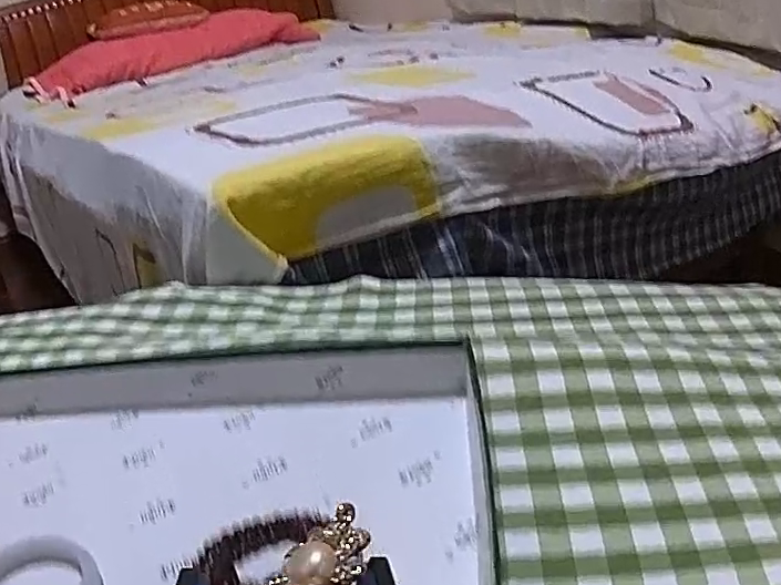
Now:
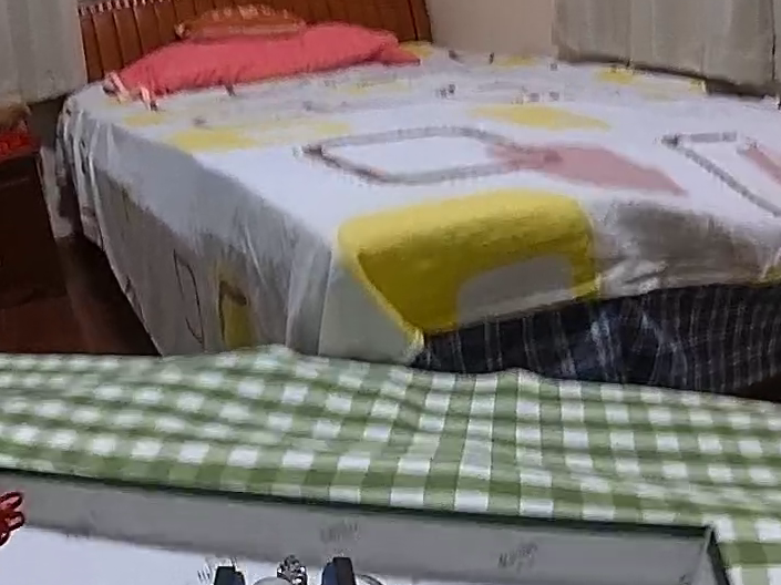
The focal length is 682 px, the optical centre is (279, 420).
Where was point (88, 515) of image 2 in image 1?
[33, 400]
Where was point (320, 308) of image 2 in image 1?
[204, 248]
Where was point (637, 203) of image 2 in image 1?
[473, 135]
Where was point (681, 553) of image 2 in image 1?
[454, 363]
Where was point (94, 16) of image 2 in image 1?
[9, 24]
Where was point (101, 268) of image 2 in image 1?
[36, 261]
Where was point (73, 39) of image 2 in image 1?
out of view
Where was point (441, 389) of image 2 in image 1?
[301, 296]
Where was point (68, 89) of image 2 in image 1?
out of view
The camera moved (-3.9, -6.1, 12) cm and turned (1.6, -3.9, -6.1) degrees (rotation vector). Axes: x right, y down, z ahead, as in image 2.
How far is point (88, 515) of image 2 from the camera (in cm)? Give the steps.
Same point in image 1: (33, 400)
Lens distortion: too large to triangulate
Estimated depth ≈ 31.0 cm
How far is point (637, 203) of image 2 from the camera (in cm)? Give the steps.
Same point in image 1: (473, 135)
Lens distortion: too large to triangulate
Estimated depth ≈ 50.8 cm
